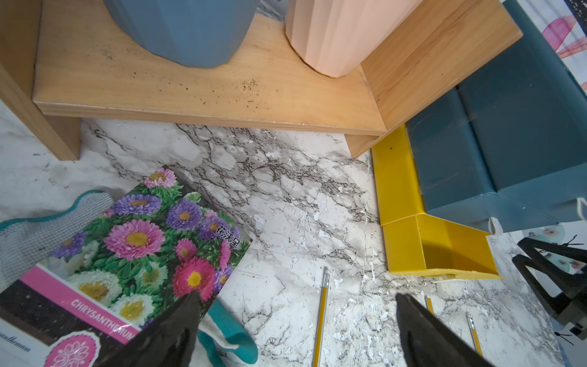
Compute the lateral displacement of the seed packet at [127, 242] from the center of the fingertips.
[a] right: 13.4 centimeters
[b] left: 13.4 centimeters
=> b
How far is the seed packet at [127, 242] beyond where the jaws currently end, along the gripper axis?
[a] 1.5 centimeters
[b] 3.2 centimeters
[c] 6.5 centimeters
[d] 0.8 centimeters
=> c
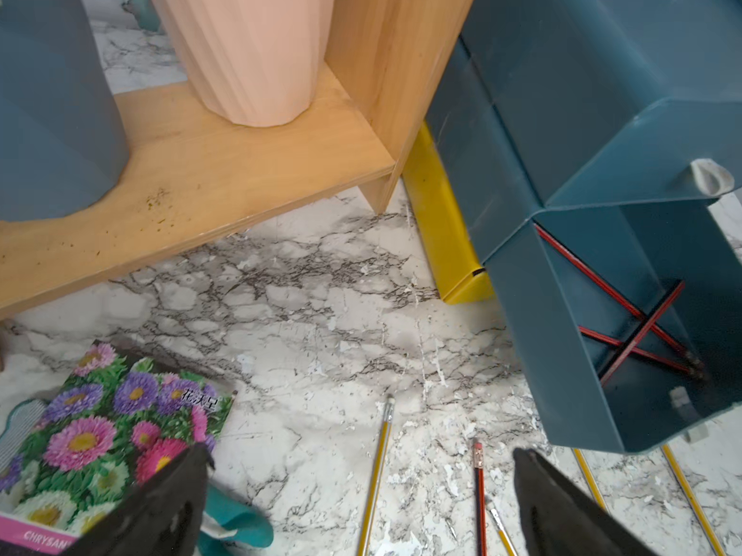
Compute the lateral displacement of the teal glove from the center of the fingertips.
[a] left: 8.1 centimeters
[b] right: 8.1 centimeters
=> a
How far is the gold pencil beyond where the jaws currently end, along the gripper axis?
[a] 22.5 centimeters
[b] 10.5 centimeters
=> b
